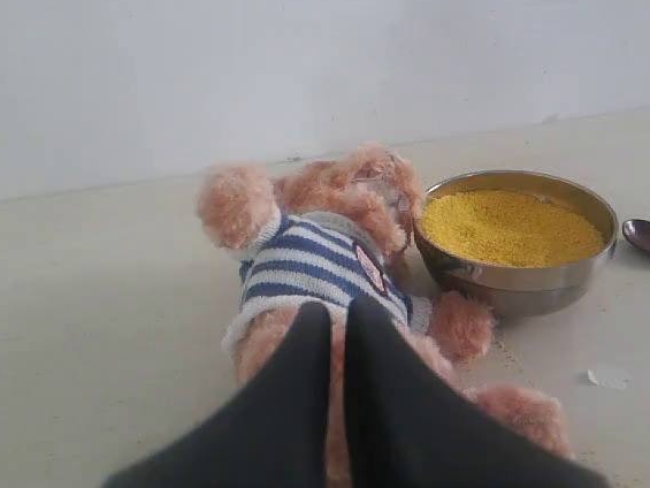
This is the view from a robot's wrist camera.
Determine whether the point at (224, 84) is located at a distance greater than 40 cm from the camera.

Yep.

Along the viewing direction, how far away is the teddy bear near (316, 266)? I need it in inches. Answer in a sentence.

The distance from the camera to the teddy bear near (316, 266) is 12.3 in.

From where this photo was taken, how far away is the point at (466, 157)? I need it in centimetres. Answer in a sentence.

The point at (466, 157) has a depth from the camera of 65.8 cm.

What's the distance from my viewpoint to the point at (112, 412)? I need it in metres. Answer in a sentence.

From where the picture was taken, the point at (112, 412) is about 0.388 m away.

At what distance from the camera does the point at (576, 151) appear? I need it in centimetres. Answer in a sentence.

Seen from the camera, the point at (576, 151) lies at a depth of 63.9 cm.

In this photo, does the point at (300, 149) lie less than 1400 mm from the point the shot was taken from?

Yep.

